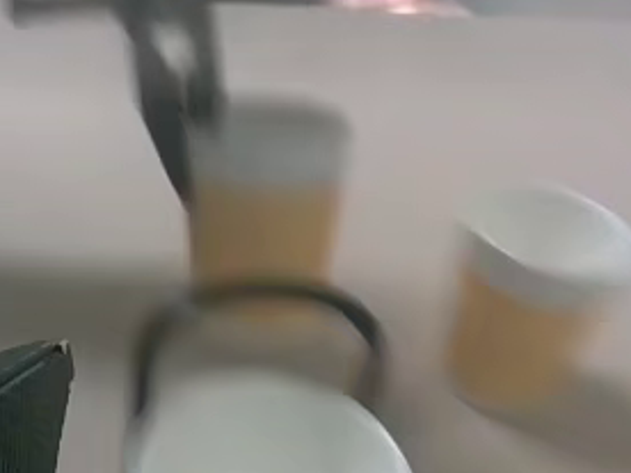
Q: What's the distance from my viewpoint to the spot at <618, 225>?
A: 39.1 cm.
Q: Give an estimate of the distance between the spot at <618, 225> and the spot at <458, 453>.
A: 12.0 cm.
Q: Given the spot at <508, 227> and the spot at <163, 21>, return the one farther from the camera.
A: The spot at <508, 227>.
Q: Do you think the spot at <195, 215> or the spot at <193, 23> is closer to the camera?
A: The spot at <193, 23>.
Q: Work out how far the spot at <195, 215> is from the spot at <163, 21>.
A: 8.9 cm.
